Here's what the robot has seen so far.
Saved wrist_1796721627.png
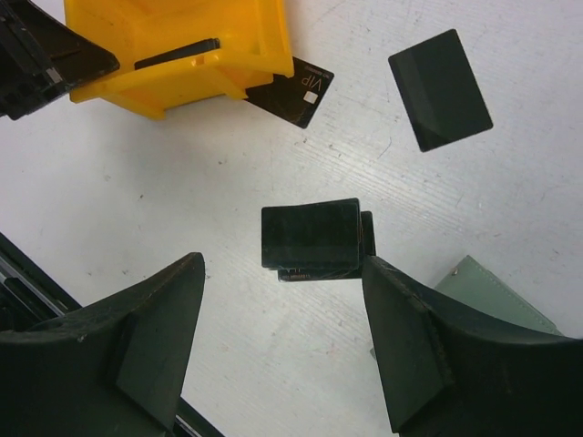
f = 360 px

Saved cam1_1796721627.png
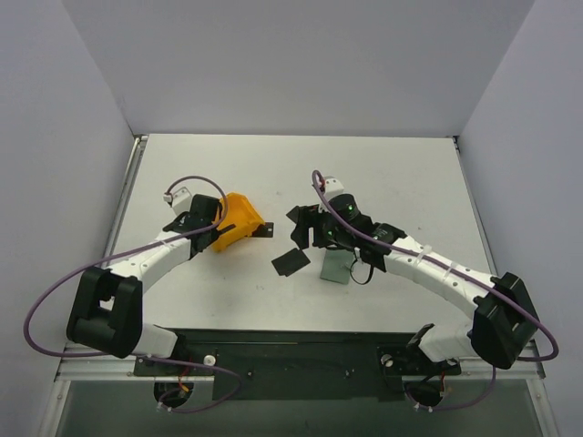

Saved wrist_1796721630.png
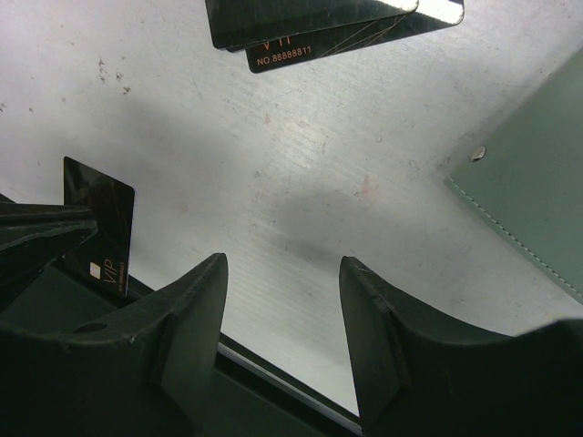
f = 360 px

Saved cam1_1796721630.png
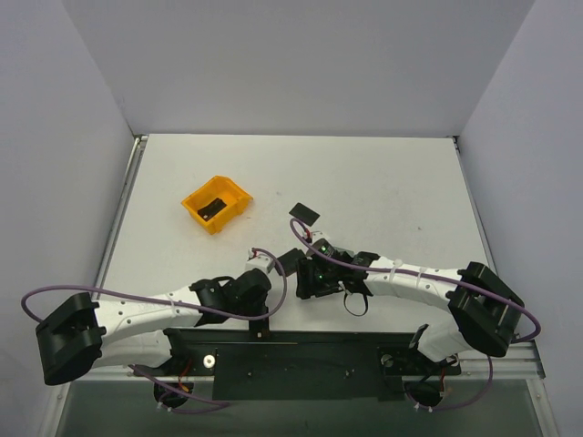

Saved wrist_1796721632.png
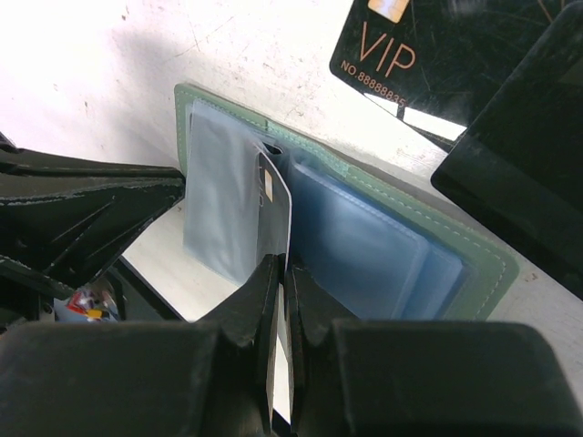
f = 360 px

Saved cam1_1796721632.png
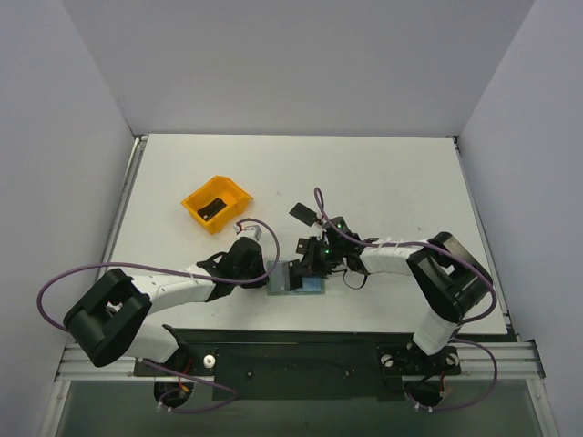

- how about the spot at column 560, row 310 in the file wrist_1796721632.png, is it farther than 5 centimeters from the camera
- Yes.
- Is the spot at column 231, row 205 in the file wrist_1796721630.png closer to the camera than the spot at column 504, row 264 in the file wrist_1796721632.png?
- No.
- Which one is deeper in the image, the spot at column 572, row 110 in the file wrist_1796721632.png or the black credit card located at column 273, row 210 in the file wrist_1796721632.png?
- The black credit card located at column 273, row 210 in the file wrist_1796721632.png.
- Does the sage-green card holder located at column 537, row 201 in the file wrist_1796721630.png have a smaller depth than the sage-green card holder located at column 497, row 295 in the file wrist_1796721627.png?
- Yes.
